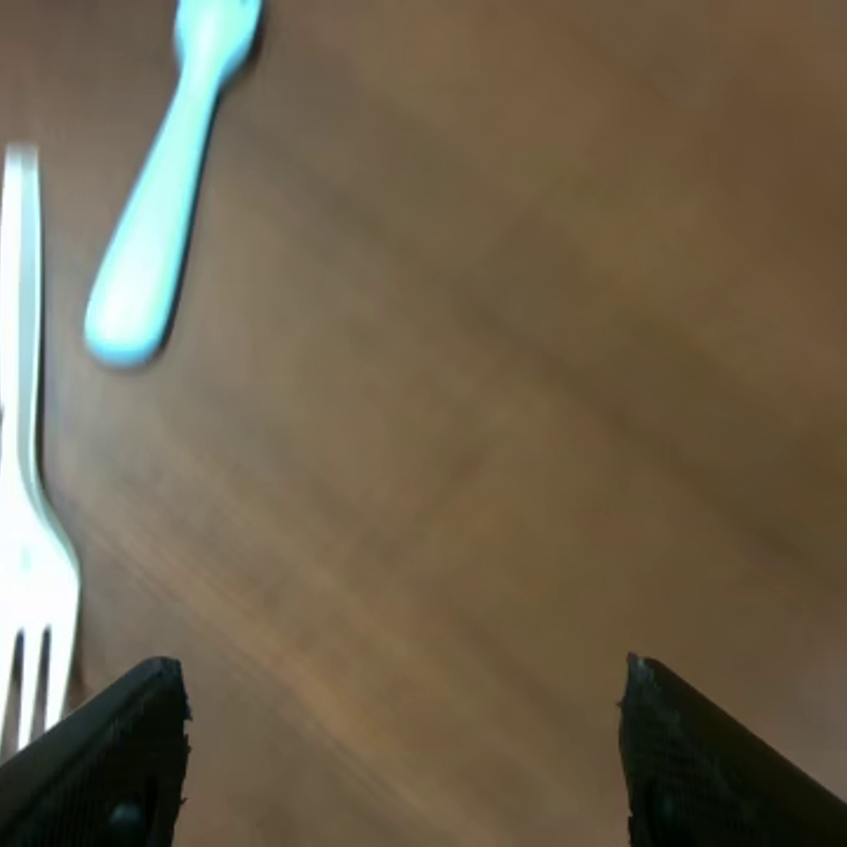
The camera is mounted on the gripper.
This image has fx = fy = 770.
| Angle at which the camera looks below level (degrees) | 67 |
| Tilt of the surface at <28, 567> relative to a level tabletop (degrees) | 1 |
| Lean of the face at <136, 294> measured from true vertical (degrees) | 85 |
